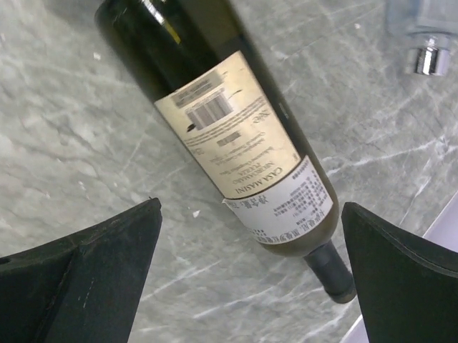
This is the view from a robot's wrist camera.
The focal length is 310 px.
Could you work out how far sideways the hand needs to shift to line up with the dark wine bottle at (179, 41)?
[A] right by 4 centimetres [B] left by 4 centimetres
[B]
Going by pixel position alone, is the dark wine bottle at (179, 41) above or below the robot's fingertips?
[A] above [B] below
[A]
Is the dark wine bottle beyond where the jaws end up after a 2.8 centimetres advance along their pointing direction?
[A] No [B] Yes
[B]
